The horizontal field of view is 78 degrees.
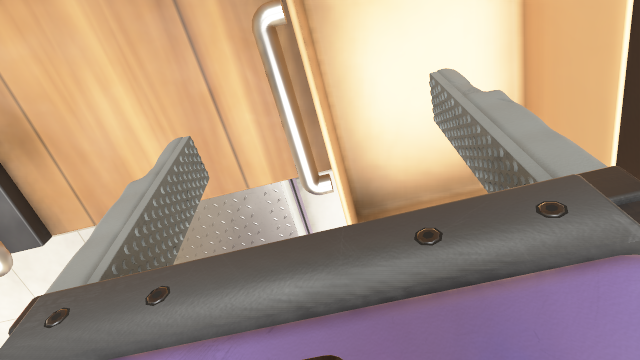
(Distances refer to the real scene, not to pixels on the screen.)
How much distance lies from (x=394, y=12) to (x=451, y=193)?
145mm

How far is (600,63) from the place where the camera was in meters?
0.191

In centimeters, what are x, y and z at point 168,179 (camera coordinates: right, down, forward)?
(-5.8, 0.0, 15.3)

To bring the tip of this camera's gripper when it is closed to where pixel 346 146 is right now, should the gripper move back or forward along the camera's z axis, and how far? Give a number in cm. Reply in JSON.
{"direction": "forward", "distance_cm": 11.3}

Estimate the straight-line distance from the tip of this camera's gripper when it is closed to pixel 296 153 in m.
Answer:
0.044

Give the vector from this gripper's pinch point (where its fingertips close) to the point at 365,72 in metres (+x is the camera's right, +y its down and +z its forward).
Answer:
(0.034, -0.050, 0.087)

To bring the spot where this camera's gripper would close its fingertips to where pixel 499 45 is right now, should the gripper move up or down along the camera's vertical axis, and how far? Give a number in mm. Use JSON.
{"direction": "up", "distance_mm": 66}

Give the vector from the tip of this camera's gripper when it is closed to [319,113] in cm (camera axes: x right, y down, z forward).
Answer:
(0.3, -0.7, 0.1)

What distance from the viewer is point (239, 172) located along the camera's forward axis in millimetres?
324

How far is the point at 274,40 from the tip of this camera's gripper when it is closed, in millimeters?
52

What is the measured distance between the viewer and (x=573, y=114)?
223 mm

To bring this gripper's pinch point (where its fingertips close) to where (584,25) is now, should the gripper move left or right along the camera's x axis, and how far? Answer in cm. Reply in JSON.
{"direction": "right", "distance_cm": 13.4}

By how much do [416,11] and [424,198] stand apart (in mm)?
140

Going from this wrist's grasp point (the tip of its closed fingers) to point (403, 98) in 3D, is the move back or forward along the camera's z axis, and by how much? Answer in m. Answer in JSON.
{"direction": "forward", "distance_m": 0.097}

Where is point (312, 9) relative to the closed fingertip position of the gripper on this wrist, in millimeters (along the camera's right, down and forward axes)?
(-1, -84, 68)

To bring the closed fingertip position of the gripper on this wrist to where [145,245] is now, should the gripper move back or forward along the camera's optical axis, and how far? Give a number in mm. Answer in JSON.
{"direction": "back", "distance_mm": 58}

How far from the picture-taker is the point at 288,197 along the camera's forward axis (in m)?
1.044

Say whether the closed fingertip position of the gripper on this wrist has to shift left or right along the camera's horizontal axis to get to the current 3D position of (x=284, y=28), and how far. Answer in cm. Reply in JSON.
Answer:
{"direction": "left", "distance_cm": 2.1}

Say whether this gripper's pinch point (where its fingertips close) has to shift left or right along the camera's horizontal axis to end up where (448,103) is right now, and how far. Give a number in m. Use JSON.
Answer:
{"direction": "right", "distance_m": 0.052}

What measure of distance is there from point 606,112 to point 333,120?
0.158 metres
